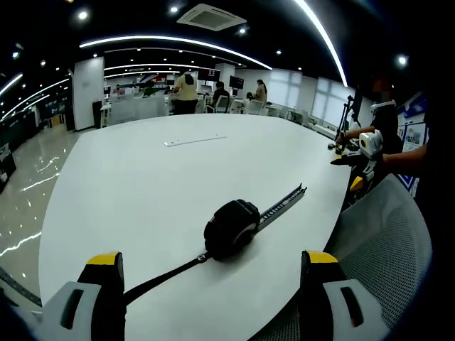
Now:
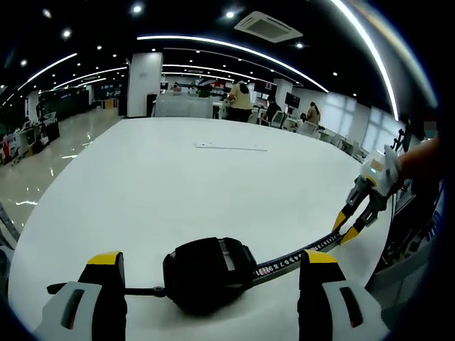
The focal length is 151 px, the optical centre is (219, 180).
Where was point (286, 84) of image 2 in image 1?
[229, 67]
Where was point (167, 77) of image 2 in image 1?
[108, 81]
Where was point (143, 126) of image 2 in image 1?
[105, 137]
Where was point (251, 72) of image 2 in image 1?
[192, 61]
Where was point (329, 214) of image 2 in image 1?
[291, 178]
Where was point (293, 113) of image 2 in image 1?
[239, 94]
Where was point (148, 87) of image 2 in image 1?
[92, 95]
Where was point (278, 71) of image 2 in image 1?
[220, 56]
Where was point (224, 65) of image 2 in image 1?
[164, 59]
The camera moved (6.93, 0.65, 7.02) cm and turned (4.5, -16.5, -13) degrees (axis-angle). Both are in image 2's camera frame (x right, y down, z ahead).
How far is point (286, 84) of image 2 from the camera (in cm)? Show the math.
Match in image 1: (229, 67)
Lens distortion: too large to triangulate
Estimated depth ≈ 541.9 cm
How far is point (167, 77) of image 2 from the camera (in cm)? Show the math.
Match in image 1: (108, 81)
Lens distortion: too large to triangulate
Estimated depth ≈ 508.4 cm
